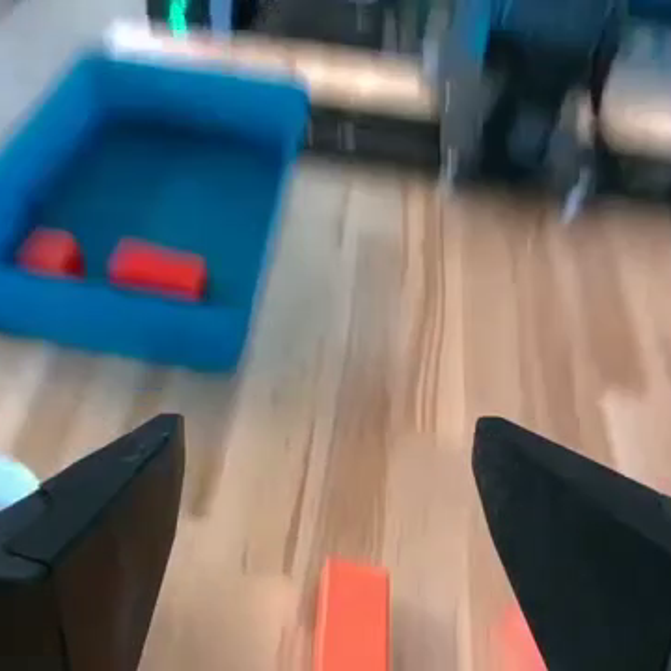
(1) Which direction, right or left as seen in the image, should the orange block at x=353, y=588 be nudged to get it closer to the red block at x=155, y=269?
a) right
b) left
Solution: b
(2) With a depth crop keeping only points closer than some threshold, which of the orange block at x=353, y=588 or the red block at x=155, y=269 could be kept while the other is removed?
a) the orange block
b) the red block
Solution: a
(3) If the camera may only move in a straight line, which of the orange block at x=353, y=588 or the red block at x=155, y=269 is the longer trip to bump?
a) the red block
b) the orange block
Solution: a
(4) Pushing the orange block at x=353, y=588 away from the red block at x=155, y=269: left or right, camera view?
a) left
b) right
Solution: b
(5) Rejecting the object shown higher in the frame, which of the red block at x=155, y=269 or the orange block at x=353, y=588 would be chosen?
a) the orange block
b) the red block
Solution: a
